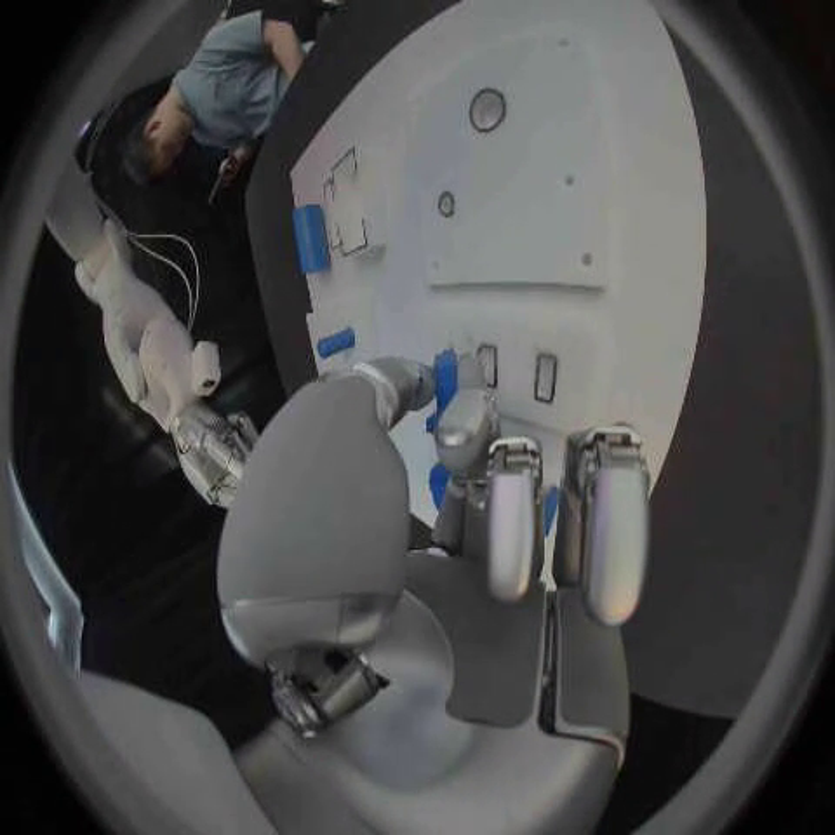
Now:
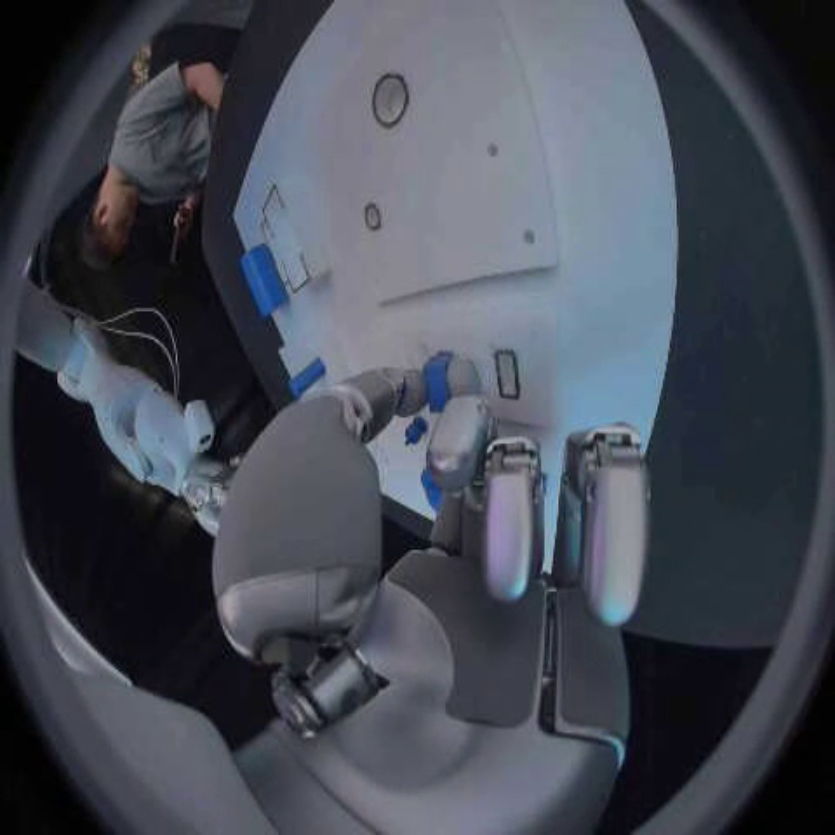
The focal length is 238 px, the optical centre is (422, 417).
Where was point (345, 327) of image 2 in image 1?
[388, 304]
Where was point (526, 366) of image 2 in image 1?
[564, 373]
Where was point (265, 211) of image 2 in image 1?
[334, 171]
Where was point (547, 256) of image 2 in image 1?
[599, 279]
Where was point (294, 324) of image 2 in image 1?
[330, 291]
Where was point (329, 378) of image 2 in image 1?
[357, 351]
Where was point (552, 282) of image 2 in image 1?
[598, 303]
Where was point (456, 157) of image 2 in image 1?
[536, 176]
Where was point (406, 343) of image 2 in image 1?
[450, 330]
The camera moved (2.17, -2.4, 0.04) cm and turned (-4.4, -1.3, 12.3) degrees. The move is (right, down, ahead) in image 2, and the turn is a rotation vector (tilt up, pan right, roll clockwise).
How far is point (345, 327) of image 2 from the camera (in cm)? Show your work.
In image 1: (388, 304)
Lens distortion: too large to triangulate
Depth by eye: about 18.6 cm
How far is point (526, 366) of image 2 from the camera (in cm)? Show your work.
In image 1: (564, 373)
Lens distortion: too large to triangulate
Depth by eye: about 11.3 cm
